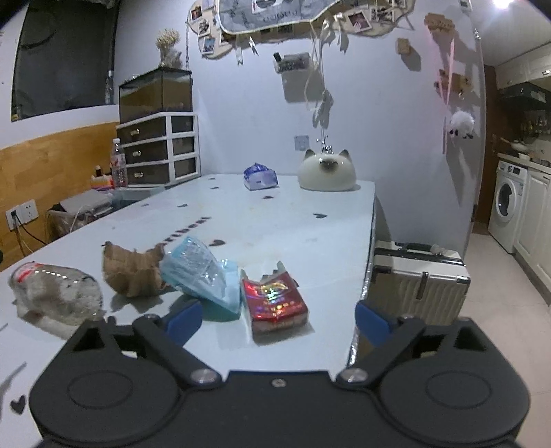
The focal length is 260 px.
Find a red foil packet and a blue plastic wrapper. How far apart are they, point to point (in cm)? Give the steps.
Red foil packet: at (276, 302), depth ≈ 24.7 cm
Blue plastic wrapper: at (203, 276), depth ≈ 26.1 cm
Gap across the image ≈ 8.0 cm
Depth gap = 26.1 - 24.7 = 1.4 cm
Straight-line distance = √(gap across the image² + depth gap²) = √(8.0² + 1.4²) = 8.1 cm
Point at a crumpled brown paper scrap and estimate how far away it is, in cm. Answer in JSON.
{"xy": [133, 274], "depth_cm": 26.2}
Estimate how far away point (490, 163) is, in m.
2.12
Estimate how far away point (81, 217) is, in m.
0.73
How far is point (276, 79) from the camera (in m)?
0.83
